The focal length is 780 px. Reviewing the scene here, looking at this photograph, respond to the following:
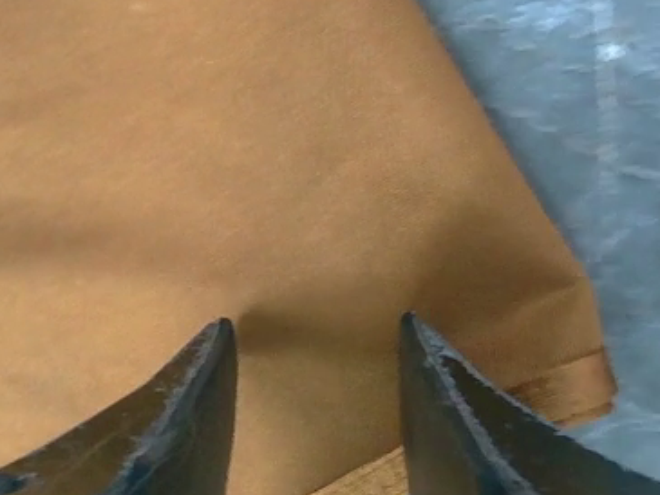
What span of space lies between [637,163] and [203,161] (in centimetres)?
8.1

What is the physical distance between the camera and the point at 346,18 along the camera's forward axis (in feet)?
0.47

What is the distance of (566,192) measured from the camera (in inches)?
5.73

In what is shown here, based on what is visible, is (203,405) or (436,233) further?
(436,233)

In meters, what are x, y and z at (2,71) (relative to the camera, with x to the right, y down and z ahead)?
(-0.066, -0.036, 0.157)

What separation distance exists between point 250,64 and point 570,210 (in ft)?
0.22

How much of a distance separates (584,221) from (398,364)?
44 mm

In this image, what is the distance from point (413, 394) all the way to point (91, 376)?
0.245 feet

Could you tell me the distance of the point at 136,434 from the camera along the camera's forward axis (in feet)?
0.30

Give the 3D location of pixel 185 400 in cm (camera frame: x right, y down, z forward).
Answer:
(-1.9, 2.0, 10.2)

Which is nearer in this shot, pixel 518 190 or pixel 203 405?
pixel 203 405

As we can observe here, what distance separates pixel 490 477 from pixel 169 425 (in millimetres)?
39

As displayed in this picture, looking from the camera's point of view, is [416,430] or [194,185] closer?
[416,430]

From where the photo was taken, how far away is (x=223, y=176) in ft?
0.50

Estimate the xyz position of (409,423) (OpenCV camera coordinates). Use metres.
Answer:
(0.013, 0.029, 0.130)

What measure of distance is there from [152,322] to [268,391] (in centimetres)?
2.8

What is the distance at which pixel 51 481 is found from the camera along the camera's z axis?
75mm

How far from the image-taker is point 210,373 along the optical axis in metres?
0.12

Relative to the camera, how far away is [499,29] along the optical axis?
0.14 m

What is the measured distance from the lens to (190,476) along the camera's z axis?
0.10 m

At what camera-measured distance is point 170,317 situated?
0.16m
